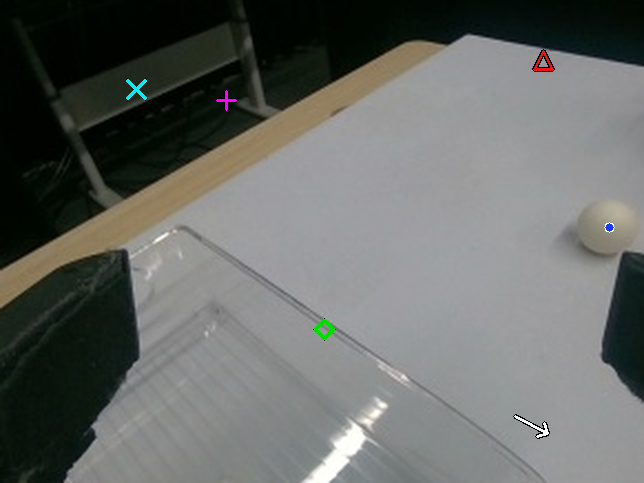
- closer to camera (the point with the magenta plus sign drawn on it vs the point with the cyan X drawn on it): point with the cyan X drawn on it
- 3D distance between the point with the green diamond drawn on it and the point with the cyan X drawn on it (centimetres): 183
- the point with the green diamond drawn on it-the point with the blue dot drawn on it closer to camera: point with the green diamond drawn on it
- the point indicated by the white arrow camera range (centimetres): 27
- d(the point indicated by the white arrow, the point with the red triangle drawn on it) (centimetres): 52
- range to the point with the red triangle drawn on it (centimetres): 62
